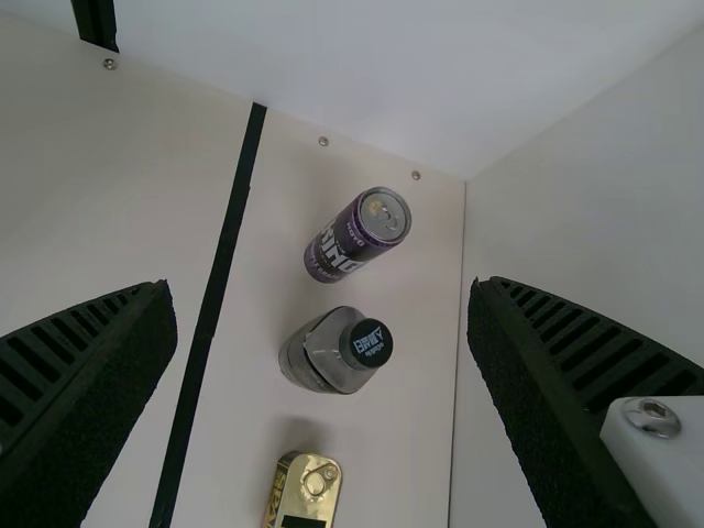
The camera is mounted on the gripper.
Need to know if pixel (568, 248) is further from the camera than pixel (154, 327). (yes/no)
yes
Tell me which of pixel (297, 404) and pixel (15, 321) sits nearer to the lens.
pixel (15, 321)
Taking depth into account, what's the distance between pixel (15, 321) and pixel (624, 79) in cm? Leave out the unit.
62.3
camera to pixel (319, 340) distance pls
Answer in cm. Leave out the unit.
35.9
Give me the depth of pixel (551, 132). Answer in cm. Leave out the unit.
50.7
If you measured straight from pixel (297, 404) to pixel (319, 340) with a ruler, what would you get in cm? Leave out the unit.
13.7
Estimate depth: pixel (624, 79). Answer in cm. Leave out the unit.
43.0
